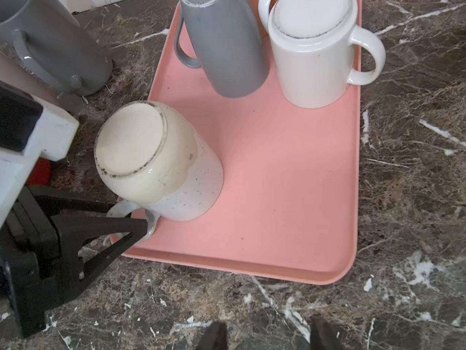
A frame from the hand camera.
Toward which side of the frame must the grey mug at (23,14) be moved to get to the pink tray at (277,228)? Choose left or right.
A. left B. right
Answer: B.
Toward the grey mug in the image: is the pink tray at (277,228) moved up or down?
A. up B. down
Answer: A.
